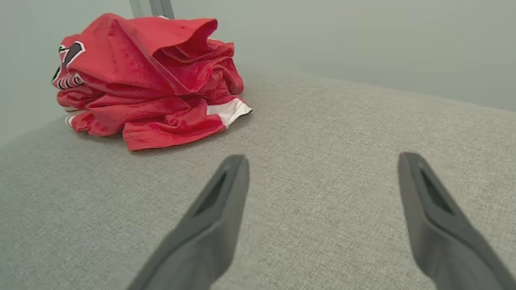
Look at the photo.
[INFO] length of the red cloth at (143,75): 212 mm
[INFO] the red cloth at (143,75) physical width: 130 mm
